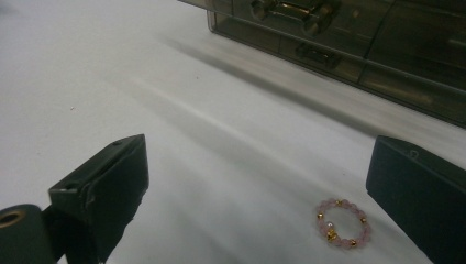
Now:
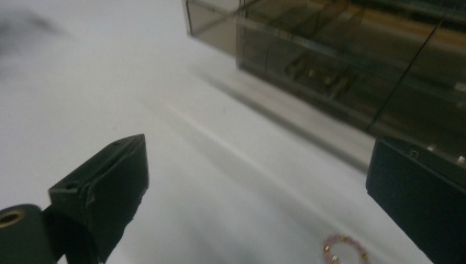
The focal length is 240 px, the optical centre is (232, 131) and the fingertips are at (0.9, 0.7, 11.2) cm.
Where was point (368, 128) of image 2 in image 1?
[357, 82]
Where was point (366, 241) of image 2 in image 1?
[363, 202]
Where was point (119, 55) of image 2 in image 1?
[76, 29]
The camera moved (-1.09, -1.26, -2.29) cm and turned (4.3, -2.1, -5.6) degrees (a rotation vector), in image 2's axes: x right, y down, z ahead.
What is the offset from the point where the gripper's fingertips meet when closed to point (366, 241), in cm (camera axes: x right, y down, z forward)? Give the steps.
Match in image 1: (363, 202)
Lens distortion: small
With the camera's turn undone = (363, 202) rotated by (-4.3, 2.1, 5.6) degrees = (370, 237)
Shift in x = 370 - 366 = 4 px, too small to triangulate
Estimated depth ~ 15.3 cm
Right of the camera = (x - centre x) * depth / focal length = (366 - 232) * 15.3 / 240 = 8.5 cm
Down from the camera = (y - centre y) * depth / focal length = (241 - 131) * 15.3 / 240 = 7.0 cm
Offset = (right, down, depth) - fingertips = (8.5, 7.0, 15.3) - (0.9, 0.7, 11.2) = (7.6, 6.3, 4.1) cm
Would the fingertips close on that exact spot? no
